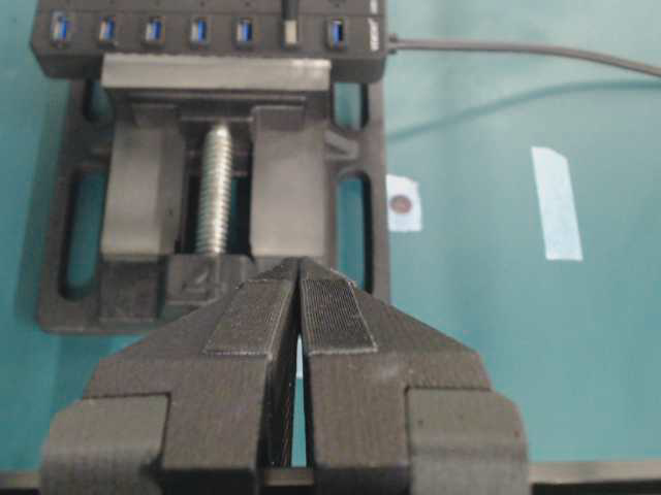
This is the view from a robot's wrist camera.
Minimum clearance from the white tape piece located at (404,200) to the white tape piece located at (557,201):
5.9 cm
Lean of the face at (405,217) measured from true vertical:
89 degrees
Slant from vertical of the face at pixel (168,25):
88 degrees
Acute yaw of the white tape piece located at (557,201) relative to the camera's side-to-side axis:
89 degrees
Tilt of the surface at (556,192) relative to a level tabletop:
0 degrees
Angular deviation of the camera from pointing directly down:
21 degrees
